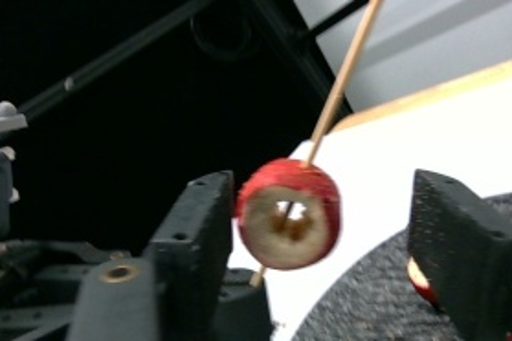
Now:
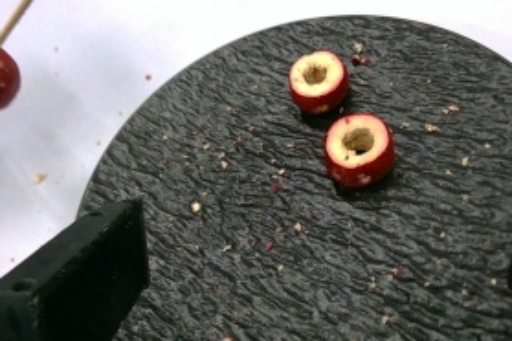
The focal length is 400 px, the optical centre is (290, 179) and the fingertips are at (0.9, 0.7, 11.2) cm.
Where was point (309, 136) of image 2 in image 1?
[449, 323]
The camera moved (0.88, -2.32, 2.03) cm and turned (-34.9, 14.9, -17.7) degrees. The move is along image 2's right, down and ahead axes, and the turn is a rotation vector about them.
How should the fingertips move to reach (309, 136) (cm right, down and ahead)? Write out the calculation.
Match in image 1: (449, 323)
Lens distortion: small
Without the rotation = (449, 323) rotated by (34.9, -14.9, 17.7) degrees = (323, 95)
Disparity in y = 95 − 136 = -41 px
Pixels from centre = 95 − 179 = -84 px
Depth = (focal length × move down − pixels from centre × move ahead) ÷ disparity = (400 × (-2.32) − (-84) × 2.03) ÷ (-41) = (-928 − (-170.52)) ÷ (-41) = -757.48 ÷ (-41) = 18.5 cm
Right of the camera = (x − centre x) × depth ÷ focal length = (309 − 290) × 18.5 ÷ 400 = 0.9 cm
Down from the camera = (y − centre y) × depth ÷ focal length = (136 − 179) × 18.5 ÷ 400 = -2.0 cm
Offset = (right, down, depth) − fingertips = (0.9, -2.0, 18.5) − (0.9, 0.7, 11.2) = (0.0, -2.7, 7.3) cm
Between the fingers? no
